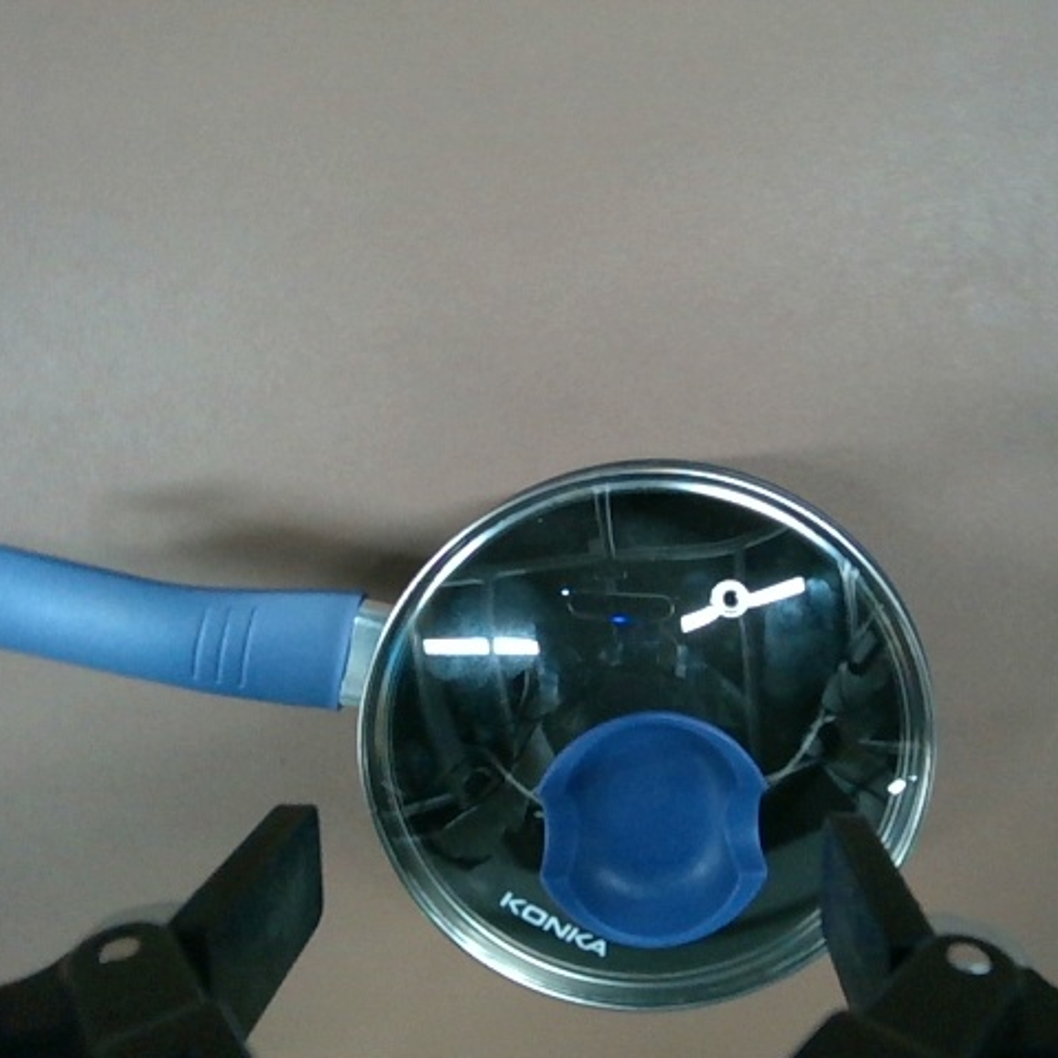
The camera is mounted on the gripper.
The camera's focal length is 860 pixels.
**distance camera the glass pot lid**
26.0 cm.

